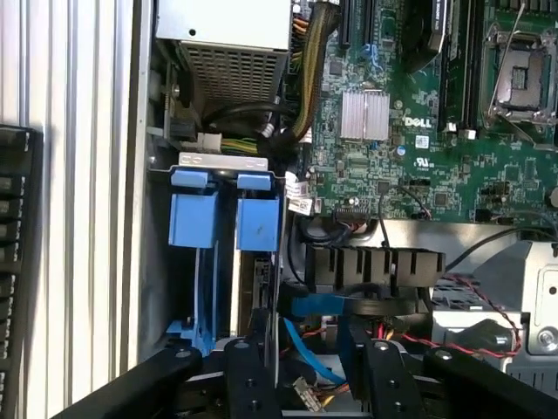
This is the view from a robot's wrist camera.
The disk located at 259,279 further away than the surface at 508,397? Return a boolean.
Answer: true
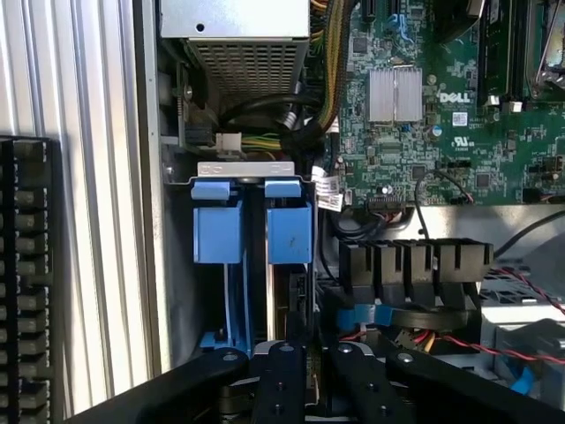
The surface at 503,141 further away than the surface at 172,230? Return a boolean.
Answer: true
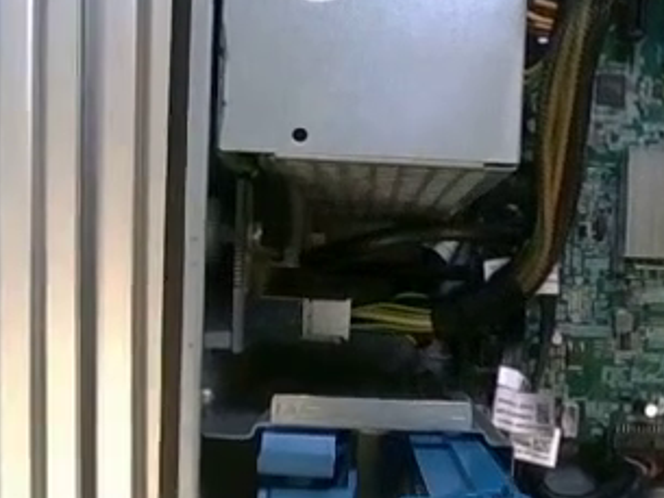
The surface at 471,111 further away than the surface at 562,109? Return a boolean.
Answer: false
